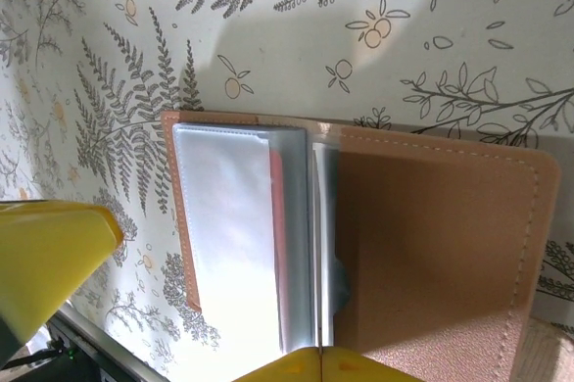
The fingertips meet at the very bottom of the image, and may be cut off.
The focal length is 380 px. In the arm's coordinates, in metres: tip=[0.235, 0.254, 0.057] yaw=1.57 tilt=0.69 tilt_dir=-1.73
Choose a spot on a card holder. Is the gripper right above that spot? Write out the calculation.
Card holder: at (443, 223)
Spot straight below the gripper: (392, 304)
Error right in the image: about 0.014 m
Error up in the image: about 0.029 m
Image right, in the arm's axes = (cos(yaw), sin(yaw)) = (cos(1.57), sin(1.57)) = (0.001, 1.000)
Image up, in the arm's axes = (-sin(yaw), cos(yaw)) = (-1.000, 0.001)
Move = error right * image right + error up * image up = 0.014 * (0.001, 1.000) + 0.029 * (-1.000, 0.001) = (-0.029, 0.014) m
New position = tip + move = (0.235, 0.254) + (-0.029, 0.014) = (0.206, 0.268) m
Length of the move = sqrt((-0.029)^2 + 0.014^2) = 0.032 m
Lined up (within 0.02 m)? 0.032 >= 0.02, so no
